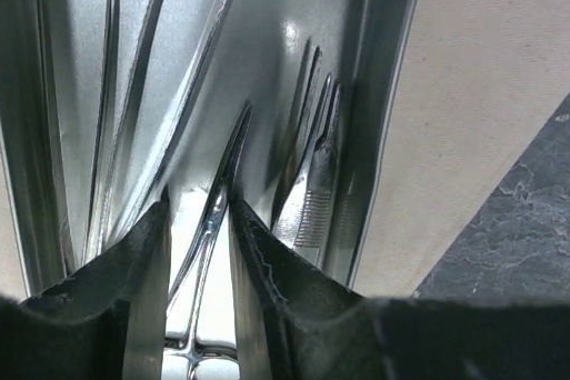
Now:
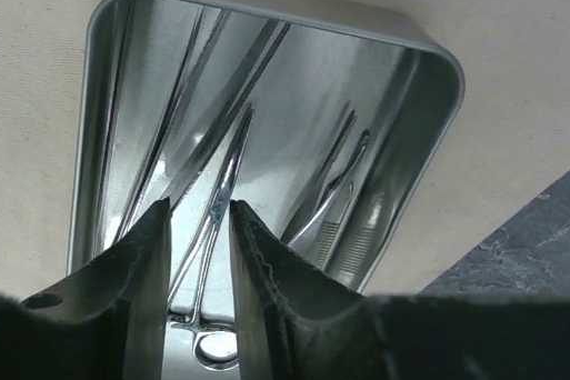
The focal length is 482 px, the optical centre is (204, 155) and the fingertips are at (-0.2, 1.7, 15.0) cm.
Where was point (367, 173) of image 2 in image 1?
[346, 127]
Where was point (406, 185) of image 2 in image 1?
[380, 131]
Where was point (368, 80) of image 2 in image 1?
[323, 10]
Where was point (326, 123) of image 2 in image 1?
[289, 68]
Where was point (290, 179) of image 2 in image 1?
[263, 143]
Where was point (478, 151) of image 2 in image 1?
[469, 73]
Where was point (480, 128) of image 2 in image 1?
[464, 45]
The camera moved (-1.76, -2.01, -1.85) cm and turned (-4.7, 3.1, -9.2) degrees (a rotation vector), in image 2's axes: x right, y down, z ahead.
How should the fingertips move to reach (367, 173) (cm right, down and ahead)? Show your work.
In image 1: (346, 127)
Lens distortion: small
Without the rotation = (346, 127) rotated by (4.7, -3.1, 9.2) degrees = (325, 109)
Parallax in y = 109 - 173 = -64 px
Pixels from centre = 109 - 155 = -46 px
Depth = (focal length * move down - pixels from centre * move ahead) / parallax = (482 * (-2.01) - (-46) * (-1.85)) / (-64) = (-968.82 - 85.1) / (-64) = -1053.92 / (-64) = 16.5 cm
Right of the camera = (x - centre x) * depth / focal length = (367 - 204) * 16.5 / 482 = 5.6 cm
Down from the camera = (y - centre y) * depth / focal length = (173 - 155) * 16.5 / 482 = 0.6 cm
From the fingertips = (right, down, depth) - fingertips = (5.6, 0.6, 16.5) - (-0.2, 1.7, 15.0) = (5.8, -1.1, 1.5) cm
Is that point where the fingertips would close? no
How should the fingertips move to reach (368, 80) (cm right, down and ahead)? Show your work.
In image 1: (323, 10)
Lens distortion: small
Without the rotation = (323, 10) rotated by (4.7, -3.1, 9.2) degrees = (324, -13)
Parallax in y = -13 - 80 = -93 px
Pixels from centre = -13 - 155 = -168 px
Depth = (focal length * move down - pixels from centre * move ahead) / parallax = (482 * (-2.01) - (-168) * (-1.85)) / (-93) = (-968.82 - 310.8) / (-93) = -1279.62 / (-93) = 13.8 cm
Right of the camera = (x - centre x) * depth / focal length = (368 - 204) * 13.8 / 482 = 4.7 cm
Down from the camera = (y - centre y) * depth / focal length = (80 - 155) * 13.8 / 482 = -2.1 cm
From the fingertips = (right, down, depth) - fingertips = (4.7, -2.1, 13.8) - (-0.2, 1.7, 15.0) = (4.9, -3.8, -1.2) cm
Is that point where the fingertips would close? no
